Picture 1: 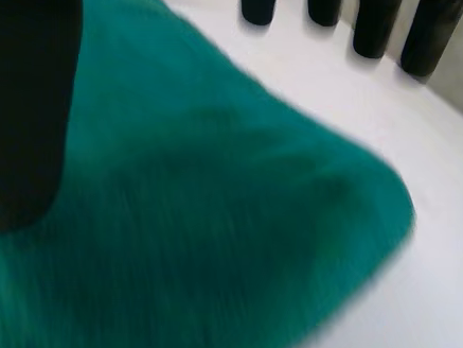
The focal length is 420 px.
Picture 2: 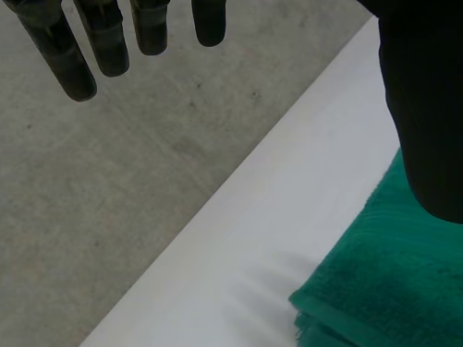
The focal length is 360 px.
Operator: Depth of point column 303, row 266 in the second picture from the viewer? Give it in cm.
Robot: About 32.9 cm.
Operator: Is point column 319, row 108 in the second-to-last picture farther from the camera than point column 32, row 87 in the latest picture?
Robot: No.
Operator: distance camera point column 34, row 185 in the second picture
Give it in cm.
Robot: About 59.7 cm.
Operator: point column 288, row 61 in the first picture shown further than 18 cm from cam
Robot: Yes.
